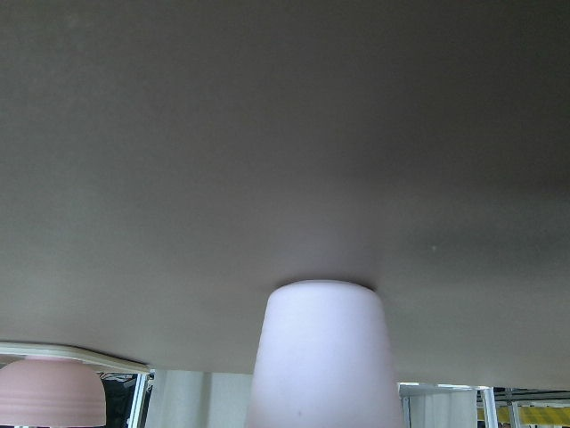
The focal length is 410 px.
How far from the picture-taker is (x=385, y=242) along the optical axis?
147mm

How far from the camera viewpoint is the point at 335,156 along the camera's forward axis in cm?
9.9

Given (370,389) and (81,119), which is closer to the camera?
(81,119)

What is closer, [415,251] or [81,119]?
[81,119]

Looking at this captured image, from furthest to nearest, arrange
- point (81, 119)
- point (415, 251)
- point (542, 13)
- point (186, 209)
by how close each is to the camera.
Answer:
point (415, 251)
point (186, 209)
point (81, 119)
point (542, 13)

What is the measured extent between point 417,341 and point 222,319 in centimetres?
16.6

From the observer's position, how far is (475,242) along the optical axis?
14.3cm

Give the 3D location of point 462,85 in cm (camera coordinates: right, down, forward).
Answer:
(3.2, -2.4, 7.5)

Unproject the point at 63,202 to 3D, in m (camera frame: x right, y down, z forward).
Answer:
(-0.070, -0.004, 0.131)

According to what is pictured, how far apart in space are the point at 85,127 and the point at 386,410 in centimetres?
14.8

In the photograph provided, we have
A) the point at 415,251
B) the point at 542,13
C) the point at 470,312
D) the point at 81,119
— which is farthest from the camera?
the point at 470,312

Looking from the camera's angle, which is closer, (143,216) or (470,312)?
(143,216)

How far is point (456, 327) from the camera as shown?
0.925ft

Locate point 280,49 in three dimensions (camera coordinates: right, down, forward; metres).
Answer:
(-0.001, -0.028, 0.070)

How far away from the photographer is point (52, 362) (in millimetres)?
630

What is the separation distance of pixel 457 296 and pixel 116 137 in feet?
0.588

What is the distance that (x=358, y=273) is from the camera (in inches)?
7.20

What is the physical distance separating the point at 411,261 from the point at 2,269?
0.198 meters

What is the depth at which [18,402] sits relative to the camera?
1.887 ft

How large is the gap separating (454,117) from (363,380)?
0.393 ft

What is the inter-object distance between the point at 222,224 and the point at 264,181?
0.113 feet

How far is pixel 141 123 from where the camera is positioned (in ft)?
0.299

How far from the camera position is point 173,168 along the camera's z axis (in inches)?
4.26
